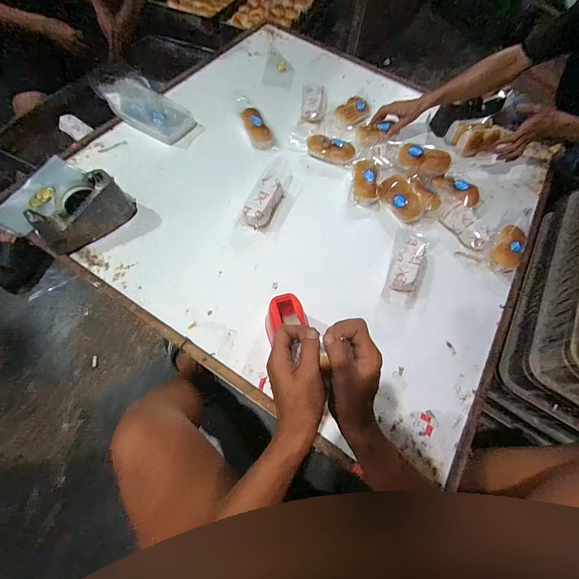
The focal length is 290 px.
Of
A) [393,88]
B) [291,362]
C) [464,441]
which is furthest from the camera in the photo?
[393,88]

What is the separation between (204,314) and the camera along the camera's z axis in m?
0.651

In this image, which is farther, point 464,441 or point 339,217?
point 339,217

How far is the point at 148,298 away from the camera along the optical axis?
25.93 inches

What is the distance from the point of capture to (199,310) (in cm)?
65.5

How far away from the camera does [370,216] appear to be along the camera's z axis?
0.794 metres

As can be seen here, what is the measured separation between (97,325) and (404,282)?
35.04 inches

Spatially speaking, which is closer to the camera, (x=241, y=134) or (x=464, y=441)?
(x=464, y=441)

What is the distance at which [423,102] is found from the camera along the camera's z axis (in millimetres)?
862

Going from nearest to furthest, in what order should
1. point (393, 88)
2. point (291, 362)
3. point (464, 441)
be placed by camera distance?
point (291, 362) → point (464, 441) → point (393, 88)

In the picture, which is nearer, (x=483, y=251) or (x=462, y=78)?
(x=483, y=251)

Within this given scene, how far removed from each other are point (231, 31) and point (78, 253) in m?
1.519

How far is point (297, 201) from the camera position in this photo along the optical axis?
0.798 m

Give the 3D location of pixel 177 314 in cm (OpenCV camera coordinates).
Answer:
(-24.9, 5.5, 64.7)

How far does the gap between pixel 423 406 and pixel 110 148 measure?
1.061 meters

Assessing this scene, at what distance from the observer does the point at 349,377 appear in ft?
1.075

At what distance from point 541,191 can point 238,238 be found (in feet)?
3.078

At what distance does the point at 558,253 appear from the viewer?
700mm

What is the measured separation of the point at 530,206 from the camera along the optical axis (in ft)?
2.773

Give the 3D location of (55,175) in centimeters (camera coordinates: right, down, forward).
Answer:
(-62.5, -30.5, 77.6)

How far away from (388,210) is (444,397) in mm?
484

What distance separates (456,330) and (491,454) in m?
0.246

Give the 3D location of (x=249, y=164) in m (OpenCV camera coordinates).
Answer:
(-0.112, -0.354, 0.822)
